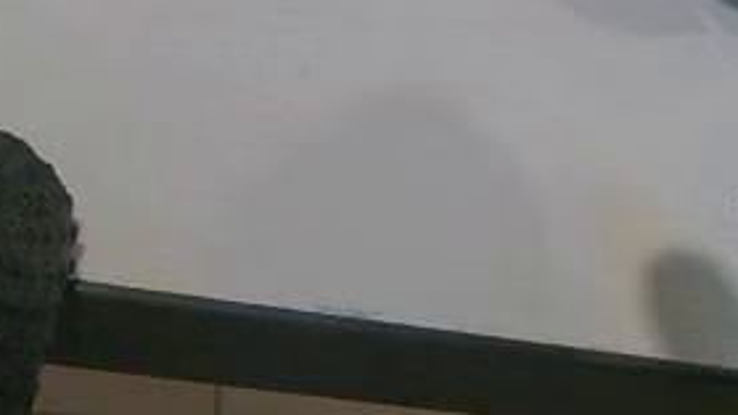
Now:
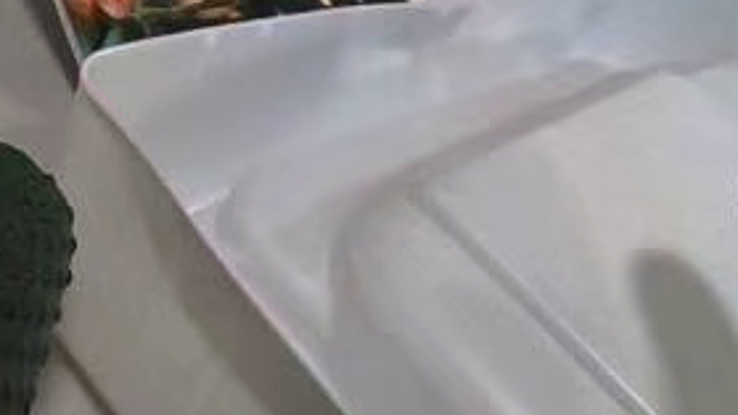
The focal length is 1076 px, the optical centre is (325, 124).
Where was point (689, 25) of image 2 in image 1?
out of view
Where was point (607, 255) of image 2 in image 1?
out of view
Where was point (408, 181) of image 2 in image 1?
out of view
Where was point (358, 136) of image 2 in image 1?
out of view
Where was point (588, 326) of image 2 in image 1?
out of view
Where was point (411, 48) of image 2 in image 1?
out of view
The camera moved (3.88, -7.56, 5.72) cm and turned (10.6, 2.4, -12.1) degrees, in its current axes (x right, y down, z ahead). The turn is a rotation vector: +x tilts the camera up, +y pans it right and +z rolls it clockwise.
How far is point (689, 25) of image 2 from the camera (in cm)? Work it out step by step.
Match in image 1: out of view, so can't triangulate
Depth ≈ 17.9 cm
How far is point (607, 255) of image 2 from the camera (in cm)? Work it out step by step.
Match in image 1: out of view, so can't triangulate
Depth ≈ 12.3 cm
